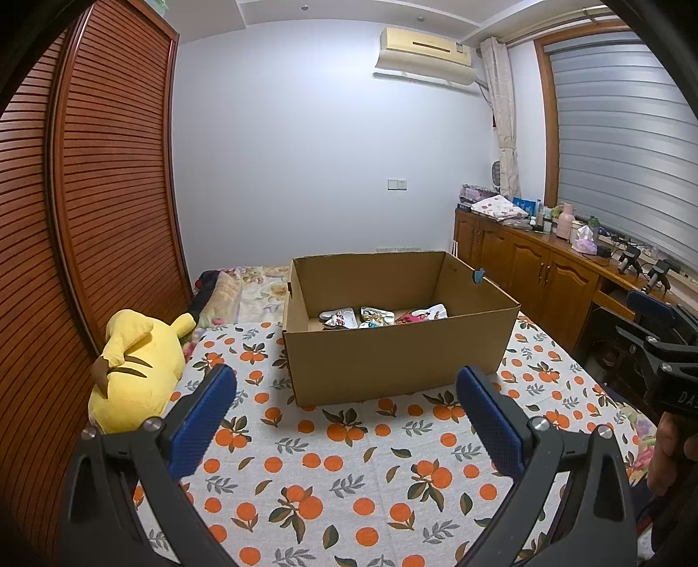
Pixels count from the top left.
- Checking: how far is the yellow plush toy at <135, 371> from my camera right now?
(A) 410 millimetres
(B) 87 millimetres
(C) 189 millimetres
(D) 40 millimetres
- (A) 410 millimetres
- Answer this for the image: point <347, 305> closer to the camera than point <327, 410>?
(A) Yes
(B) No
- (B) No
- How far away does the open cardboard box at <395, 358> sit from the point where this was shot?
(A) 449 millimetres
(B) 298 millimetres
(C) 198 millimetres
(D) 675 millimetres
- (B) 298 millimetres
